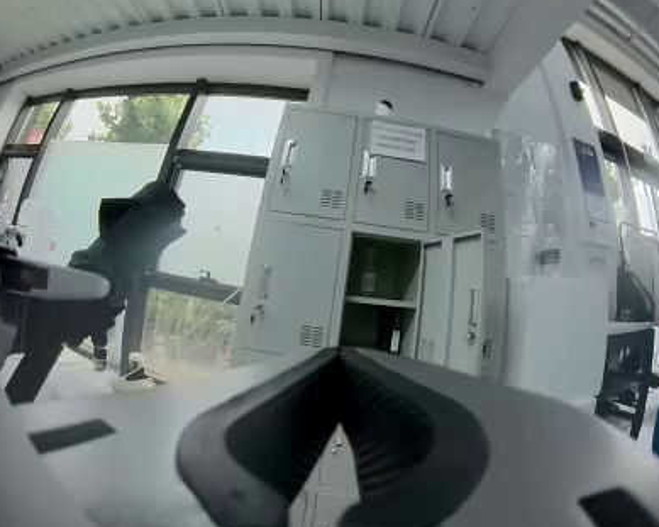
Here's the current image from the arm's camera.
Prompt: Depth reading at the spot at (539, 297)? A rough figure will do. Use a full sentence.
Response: From where the picture was taken, the spot at (539, 297) is about 704 millimetres away.

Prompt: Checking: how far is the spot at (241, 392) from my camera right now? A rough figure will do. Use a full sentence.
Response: From the lens, the spot at (241, 392) is about 74 millimetres away.

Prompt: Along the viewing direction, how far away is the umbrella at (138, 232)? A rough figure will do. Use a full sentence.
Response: The camera is separated from the umbrella at (138, 232) by 241 millimetres.

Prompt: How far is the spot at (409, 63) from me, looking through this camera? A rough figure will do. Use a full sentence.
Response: The spot at (409, 63) appears at a camera distance of 1359 millimetres.

